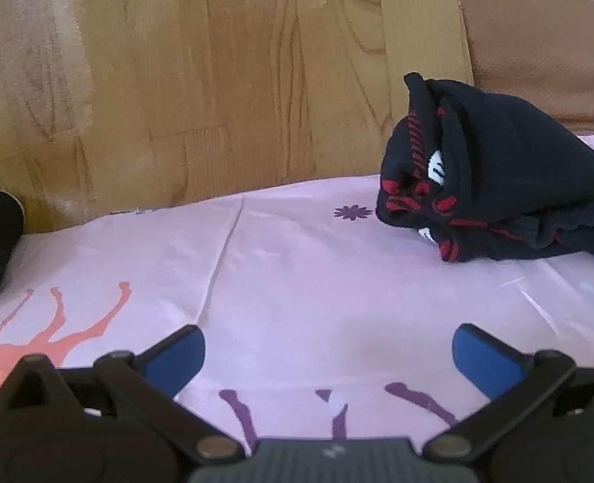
**Question:** Camera-to-spot at pixel (x=133, y=194) range?
A) 0.10 meters
B) 0.21 meters
C) 0.44 meters
**Answer:** C)

**Question:** Camera-to-wood-grain panel near (x=165, y=32) range?
A) 0.73 meters
B) 0.35 meters
**Answer:** B)

**Question:** Camera-to-pink sheet near (x=302, y=275) range?
A) 0.28 meters
B) 0.60 meters
C) 0.41 meters
**Answer:** A)

